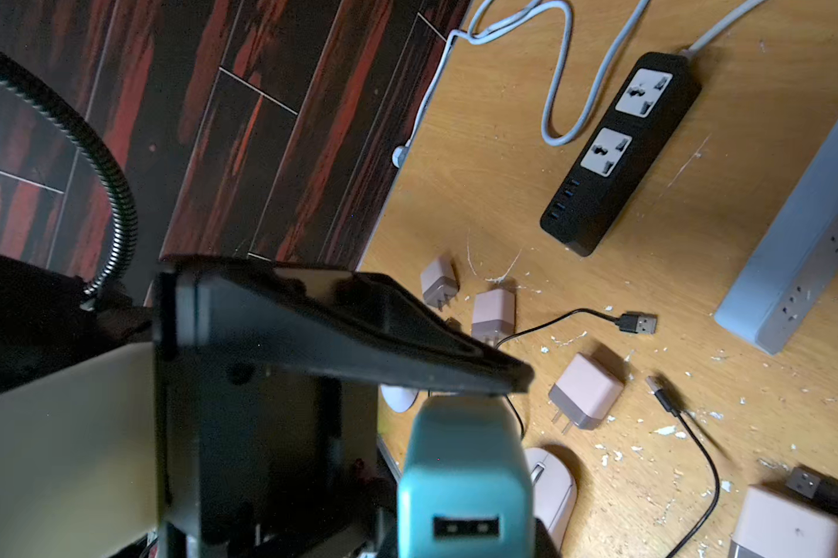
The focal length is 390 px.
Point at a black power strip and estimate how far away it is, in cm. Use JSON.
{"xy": [658, 93], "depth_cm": 31.2}
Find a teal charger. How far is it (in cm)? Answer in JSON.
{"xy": [467, 523], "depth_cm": 7.5}
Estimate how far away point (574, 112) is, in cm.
41.2
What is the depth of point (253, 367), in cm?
11.4
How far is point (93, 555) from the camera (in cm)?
9.7
